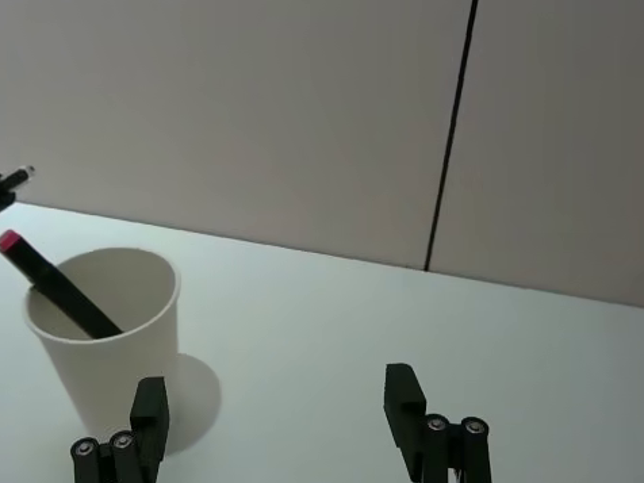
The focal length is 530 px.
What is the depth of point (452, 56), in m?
0.391
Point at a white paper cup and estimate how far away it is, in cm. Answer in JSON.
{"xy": [133, 283], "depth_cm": 35.3}
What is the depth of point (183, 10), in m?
0.438
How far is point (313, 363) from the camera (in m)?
0.414
